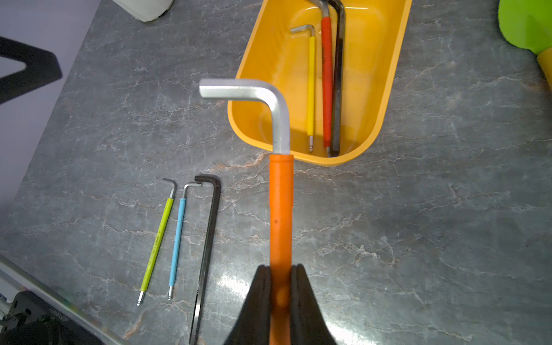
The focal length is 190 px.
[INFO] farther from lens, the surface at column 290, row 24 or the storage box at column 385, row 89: the surface at column 290, row 24
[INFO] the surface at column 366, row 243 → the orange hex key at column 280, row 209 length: 17.8 cm
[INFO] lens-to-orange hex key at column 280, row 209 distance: 8.3 cm
